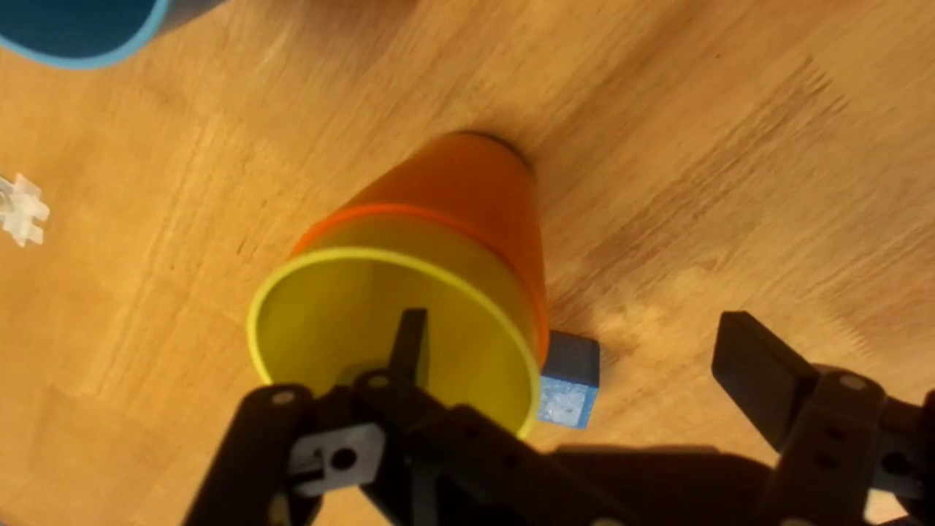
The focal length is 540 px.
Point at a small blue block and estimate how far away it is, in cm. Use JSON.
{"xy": [570, 380], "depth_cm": 22.7}
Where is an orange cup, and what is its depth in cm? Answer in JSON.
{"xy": [467, 183], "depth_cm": 15.7}
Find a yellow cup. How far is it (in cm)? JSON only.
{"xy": [329, 314], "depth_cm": 18.1}
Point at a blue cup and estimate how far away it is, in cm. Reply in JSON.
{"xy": [73, 25], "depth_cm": 13.9}
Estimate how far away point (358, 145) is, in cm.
21.8
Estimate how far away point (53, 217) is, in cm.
27.6
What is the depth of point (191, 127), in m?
0.23
